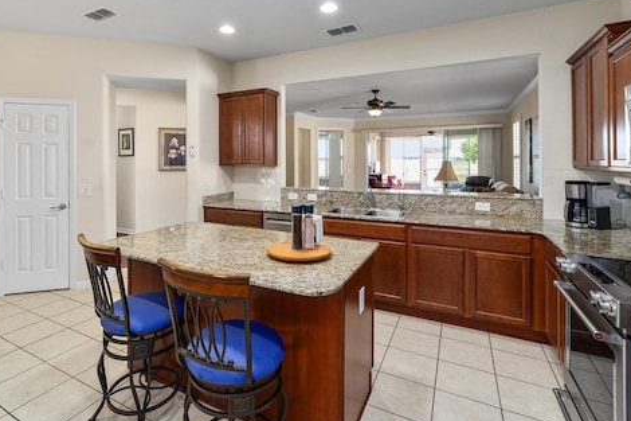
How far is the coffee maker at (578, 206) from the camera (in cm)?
266.4
